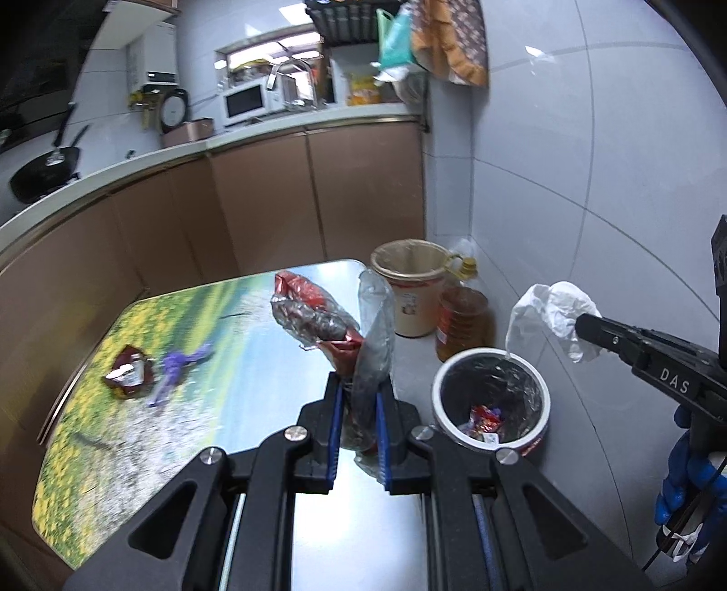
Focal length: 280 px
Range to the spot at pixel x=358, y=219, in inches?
45.5
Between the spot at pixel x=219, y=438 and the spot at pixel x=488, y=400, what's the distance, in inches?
23.5
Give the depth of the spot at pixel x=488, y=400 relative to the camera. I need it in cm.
60.9
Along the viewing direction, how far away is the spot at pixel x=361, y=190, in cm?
108.1
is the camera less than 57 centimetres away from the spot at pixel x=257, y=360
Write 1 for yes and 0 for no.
1
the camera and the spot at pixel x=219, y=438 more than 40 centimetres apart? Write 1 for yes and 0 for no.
0
